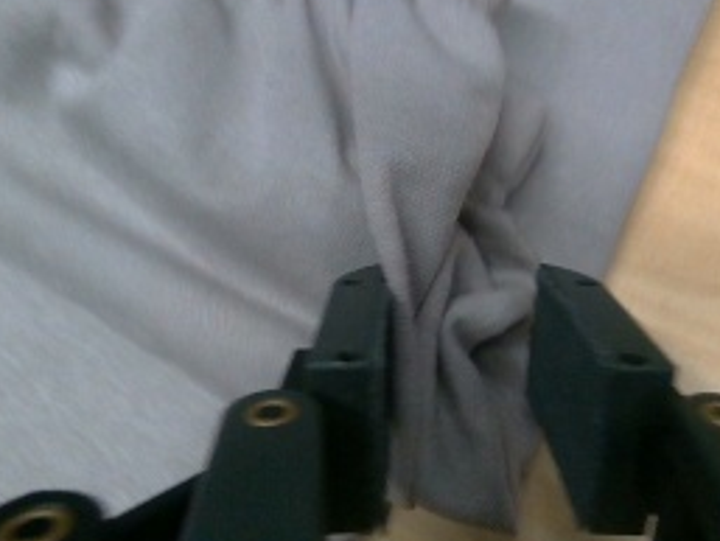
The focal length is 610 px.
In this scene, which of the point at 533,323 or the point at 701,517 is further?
the point at 533,323

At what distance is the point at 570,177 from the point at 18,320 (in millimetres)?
116

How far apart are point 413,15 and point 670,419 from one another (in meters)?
0.11

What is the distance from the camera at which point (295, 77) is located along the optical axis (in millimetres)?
133

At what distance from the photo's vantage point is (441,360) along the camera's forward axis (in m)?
0.10

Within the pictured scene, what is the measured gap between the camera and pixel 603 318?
8.0 cm

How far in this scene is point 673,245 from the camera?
124 mm

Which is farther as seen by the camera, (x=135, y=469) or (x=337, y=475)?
(x=135, y=469)

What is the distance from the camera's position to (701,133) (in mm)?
136

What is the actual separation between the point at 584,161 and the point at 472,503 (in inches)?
2.91

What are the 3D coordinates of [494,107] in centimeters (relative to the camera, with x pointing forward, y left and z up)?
(11.6, -2.6, 3.1)

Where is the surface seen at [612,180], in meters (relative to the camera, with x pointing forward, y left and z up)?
(0.130, -0.055, 0.020)

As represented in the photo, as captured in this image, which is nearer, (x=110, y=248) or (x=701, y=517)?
(x=701, y=517)

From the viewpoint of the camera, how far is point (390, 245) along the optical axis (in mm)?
100

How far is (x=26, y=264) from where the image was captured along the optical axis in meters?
0.14

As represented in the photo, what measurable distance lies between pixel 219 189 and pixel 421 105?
0.04 metres

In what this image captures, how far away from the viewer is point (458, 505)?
97mm
